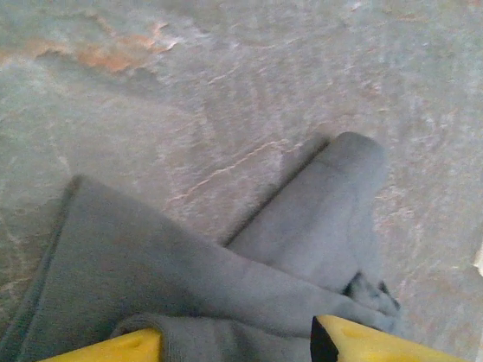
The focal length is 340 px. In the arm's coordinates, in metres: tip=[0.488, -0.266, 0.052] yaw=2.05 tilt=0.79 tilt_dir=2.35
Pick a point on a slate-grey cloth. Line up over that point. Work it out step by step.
Slate-grey cloth: pixel (123, 269)
Spot straight below the gripper: (203, 311)
Offset right in the image: about -0.019 m
Offset up in the image: about 0.016 m
Image right, in the arm's axes = (cos(yaw), sin(yaw)) = (cos(2.05), sin(2.05)) = (-0.461, 0.887)
Image up, in the arm's axes = (-sin(yaw), cos(yaw)) = (-0.887, -0.461)
Move = offset right * image right + offset up * image up = -0.019 * (-0.461, 0.887) + 0.016 * (-0.887, -0.461) = (-0.005, -0.024) m
New position = tip + move = (0.488, -0.266) + (-0.005, -0.024) = (0.483, -0.290) m
Length of the move = sqrt((-0.005)^2 + (-0.024)^2) = 0.025 m
Already lined up (within 0.02 m)? 0.025 >= 0.02, so no
